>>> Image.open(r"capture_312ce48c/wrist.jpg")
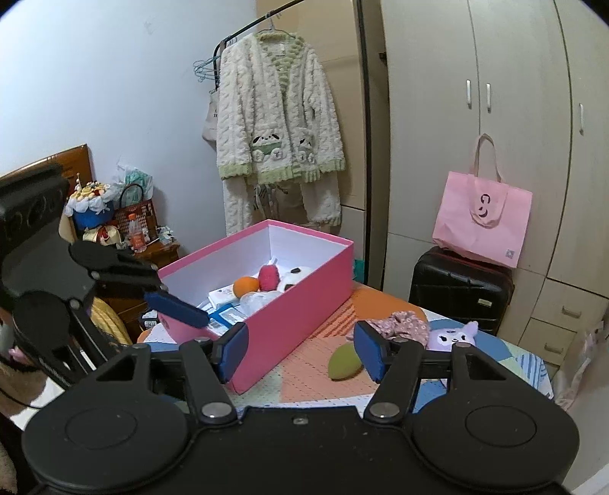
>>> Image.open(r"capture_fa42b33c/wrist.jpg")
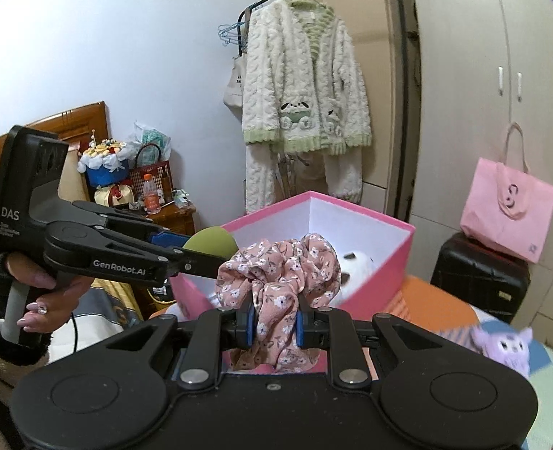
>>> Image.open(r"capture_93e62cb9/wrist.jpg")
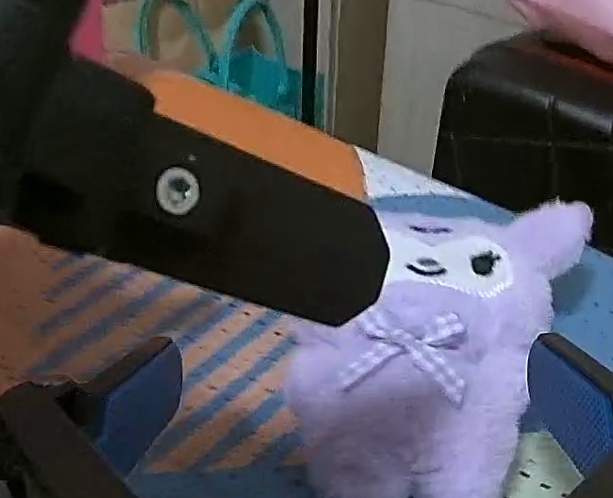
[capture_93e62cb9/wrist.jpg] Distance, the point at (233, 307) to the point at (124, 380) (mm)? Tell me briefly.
About 117 mm, straight-line.
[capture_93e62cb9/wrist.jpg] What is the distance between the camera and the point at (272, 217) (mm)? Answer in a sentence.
I'd estimate 95 mm.
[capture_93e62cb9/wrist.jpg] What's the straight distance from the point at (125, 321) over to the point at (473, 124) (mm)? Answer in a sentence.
They're about 607 mm apart.
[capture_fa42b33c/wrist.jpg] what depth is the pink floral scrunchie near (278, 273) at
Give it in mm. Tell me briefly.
Roughly 142 mm from the viewpoint.
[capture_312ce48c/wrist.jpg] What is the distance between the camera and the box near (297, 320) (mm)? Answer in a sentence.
That's 397 mm.
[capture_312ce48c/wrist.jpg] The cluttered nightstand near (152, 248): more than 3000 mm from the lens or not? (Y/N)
N
